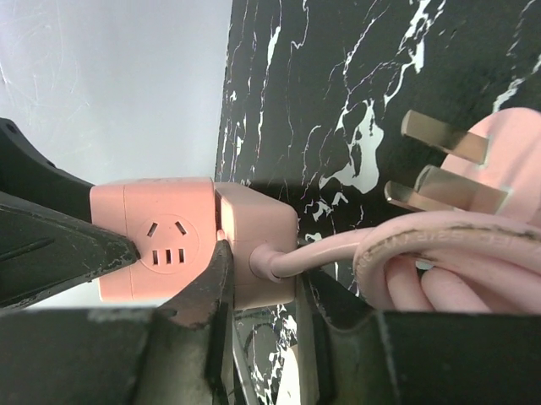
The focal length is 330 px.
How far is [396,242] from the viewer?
0.230 feet

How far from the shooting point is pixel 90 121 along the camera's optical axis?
1.289 feet

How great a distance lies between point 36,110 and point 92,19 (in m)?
0.123

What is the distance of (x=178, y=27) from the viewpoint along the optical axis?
1.152 ft

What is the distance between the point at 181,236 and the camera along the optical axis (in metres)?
0.162

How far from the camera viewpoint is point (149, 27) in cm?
34.5

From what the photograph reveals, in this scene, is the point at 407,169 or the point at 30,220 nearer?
the point at 407,169

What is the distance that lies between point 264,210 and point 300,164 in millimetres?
80

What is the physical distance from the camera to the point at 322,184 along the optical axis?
0.590 ft

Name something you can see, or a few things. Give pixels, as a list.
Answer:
- coiled cord [439, 254]

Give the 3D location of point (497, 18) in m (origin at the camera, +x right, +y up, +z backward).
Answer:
(0.060, 0.051, -0.088)

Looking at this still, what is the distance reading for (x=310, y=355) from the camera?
0.077 meters

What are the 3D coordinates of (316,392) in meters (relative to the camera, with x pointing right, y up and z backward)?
(0.009, -0.040, -0.070)

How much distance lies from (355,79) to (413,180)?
5.6cm

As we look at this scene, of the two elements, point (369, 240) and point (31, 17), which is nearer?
point (369, 240)

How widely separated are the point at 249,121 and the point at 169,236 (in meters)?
0.152

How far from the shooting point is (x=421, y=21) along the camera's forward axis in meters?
0.111

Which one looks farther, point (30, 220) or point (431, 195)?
point (30, 220)
